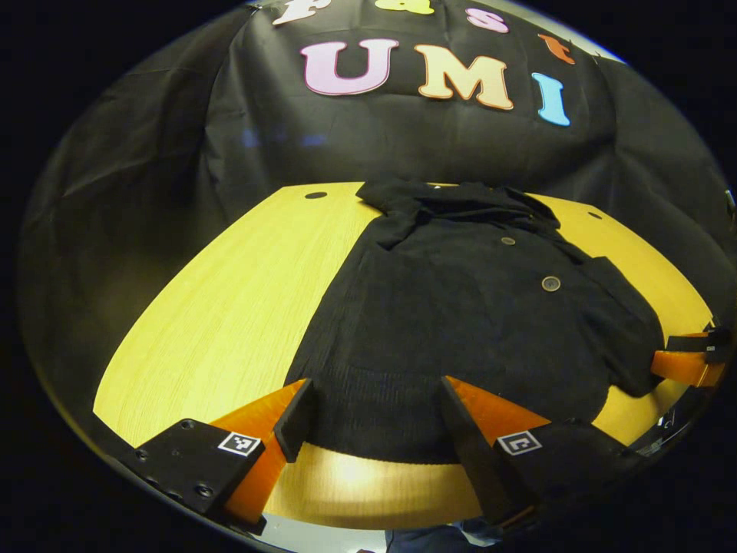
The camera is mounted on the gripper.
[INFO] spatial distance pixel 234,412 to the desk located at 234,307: 15.4 centimeters
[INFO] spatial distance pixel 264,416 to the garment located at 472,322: 16.4 centimeters
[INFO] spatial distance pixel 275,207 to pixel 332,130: 38.0 centimeters
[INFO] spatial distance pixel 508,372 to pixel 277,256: 28.7 centimeters
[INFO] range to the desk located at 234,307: 21.7 centimeters
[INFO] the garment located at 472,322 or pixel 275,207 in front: the garment located at 472,322
